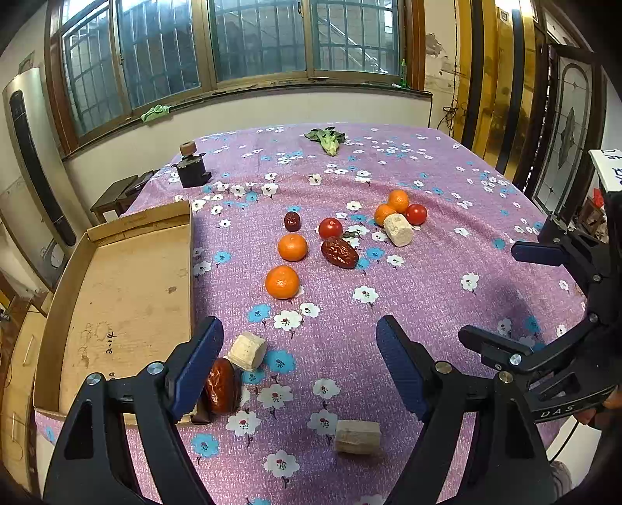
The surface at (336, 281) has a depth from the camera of 25.3 centimetres.
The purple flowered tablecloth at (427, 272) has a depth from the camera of 25.2 centimetres.
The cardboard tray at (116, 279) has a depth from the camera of 25.4 centimetres.
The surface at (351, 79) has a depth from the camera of 117.1 centimetres.
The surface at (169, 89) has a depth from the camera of 117.9 centimetres.
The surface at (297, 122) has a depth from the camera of 127.5 centimetres.
